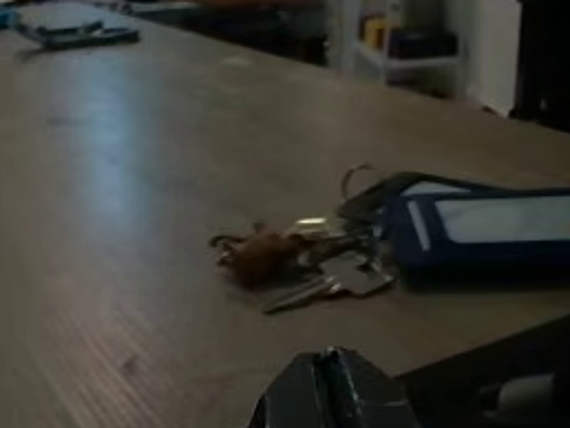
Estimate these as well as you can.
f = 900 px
What is the depth value of the keys at (x=303, y=259)? Answer in centimetres.
45.8
Range to point (x=283, y=223)? Answer in centimetres.
51.3
Check which of point (x=224, y=135) and point (x=308, y=309) is farther from the camera.
point (x=224, y=135)
i need the depth for point (x=398, y=259)
Answer in centimetres.
44.0
How far does the camera sit from point (x=230, y=259)? Answer in centimetres.
44.9
Could you estimate how far point (x=334, y=283) is from the camera? Answer in centimetres.
43.2
